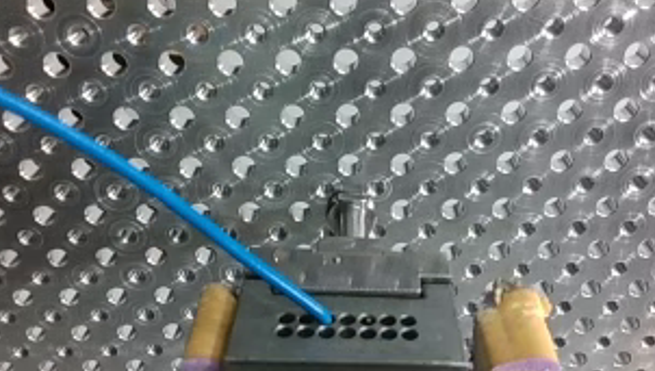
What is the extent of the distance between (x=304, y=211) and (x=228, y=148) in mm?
39

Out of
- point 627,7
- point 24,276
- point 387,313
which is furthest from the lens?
point 24,276

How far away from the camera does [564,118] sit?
239 millimetres

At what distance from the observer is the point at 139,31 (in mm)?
231

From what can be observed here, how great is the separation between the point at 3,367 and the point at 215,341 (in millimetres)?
220

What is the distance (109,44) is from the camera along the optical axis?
233 millimetres

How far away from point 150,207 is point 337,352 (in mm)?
157

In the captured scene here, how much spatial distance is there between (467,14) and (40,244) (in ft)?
0.626

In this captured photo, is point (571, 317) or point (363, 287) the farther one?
point (571, 317)

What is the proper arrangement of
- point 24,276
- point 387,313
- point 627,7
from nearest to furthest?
point 387,313
point 627,7
point 24,276

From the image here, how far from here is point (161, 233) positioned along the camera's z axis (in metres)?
0.269

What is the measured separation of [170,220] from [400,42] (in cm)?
11.5

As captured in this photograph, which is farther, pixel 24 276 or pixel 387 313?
pixel 24 276

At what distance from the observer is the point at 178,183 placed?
257mm

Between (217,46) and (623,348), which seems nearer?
(217,46)

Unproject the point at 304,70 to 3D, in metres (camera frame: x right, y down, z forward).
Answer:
(-0.008, -0.041, 0.234)

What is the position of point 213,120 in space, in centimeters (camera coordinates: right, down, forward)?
(-4.2, -2.4, 24.5)

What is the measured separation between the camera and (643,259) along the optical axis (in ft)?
0.873

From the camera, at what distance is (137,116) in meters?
0.245

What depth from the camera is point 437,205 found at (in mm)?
257

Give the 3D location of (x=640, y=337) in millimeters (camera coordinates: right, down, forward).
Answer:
(141, 68, 286)

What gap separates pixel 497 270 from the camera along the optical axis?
0.271 metres

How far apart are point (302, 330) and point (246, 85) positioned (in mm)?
126
